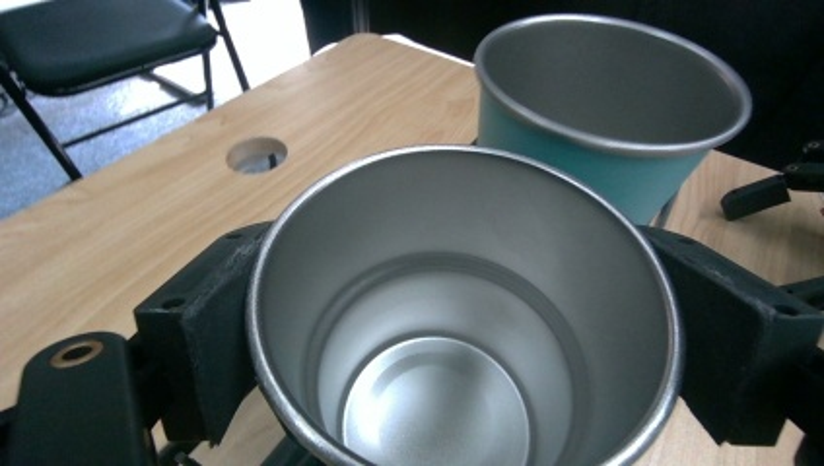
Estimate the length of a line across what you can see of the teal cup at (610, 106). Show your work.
True size ≈ 7.8 cm
Endpoints: (483, 43), (704, 153)
Apparent size = √((704 − 483)² + (153 − 43)²) = 247 px
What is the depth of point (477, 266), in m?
0.11
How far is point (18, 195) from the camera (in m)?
1.15
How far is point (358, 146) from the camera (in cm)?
36.5
